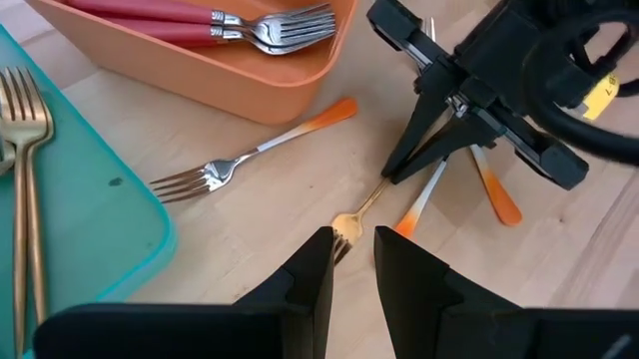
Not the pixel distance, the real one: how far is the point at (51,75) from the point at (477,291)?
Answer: roughly 12.3 inches
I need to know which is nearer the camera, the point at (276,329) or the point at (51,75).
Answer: the point at (276,329)
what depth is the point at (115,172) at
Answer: roughly 9.0 inches
